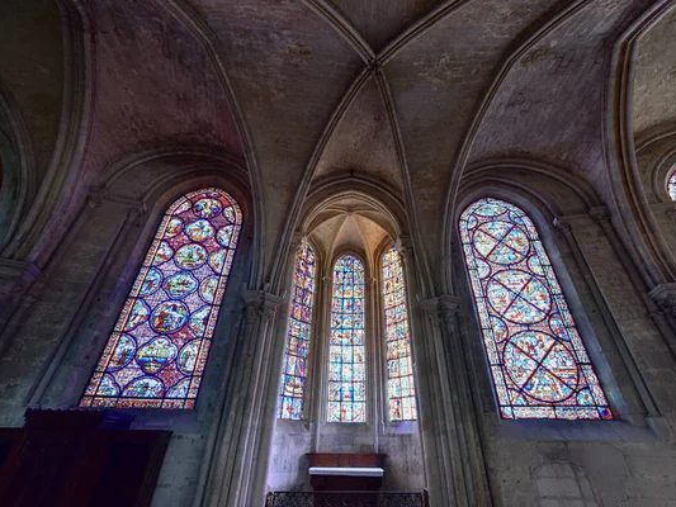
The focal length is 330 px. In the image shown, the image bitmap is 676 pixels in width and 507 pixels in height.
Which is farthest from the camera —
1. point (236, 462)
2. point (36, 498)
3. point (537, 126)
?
point (537, 126)

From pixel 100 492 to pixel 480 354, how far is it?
6225mm

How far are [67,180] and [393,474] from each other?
29.6 feet

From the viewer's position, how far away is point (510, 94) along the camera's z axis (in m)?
7.22

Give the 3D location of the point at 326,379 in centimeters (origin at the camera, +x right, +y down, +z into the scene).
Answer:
(-26, 322, 840)

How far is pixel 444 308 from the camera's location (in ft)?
20.6

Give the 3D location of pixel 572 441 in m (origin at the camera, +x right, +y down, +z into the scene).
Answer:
(3.63, 2.91, 4.88)

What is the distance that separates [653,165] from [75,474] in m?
12.3

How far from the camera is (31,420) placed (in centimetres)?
405

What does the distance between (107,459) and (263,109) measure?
680 centimetres

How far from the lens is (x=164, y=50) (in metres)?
6.77

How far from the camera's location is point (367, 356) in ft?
28.6

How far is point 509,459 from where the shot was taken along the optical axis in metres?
4.88

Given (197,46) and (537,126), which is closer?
(197,46)

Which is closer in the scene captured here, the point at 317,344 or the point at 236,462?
the point at 236,462

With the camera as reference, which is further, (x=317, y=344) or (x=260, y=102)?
(x=317, y=344)

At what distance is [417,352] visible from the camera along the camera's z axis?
6.15m

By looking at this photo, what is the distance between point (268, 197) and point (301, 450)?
5.66m

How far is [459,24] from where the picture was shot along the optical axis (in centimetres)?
612

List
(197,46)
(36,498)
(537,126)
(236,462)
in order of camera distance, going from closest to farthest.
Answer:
(36,498) → (236,462) → (197,46) → (537,126)

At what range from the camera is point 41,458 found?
394cm

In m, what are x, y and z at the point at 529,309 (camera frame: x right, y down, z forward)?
(4.01, 1.18, 6.65)

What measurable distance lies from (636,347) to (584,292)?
1312 millimetres
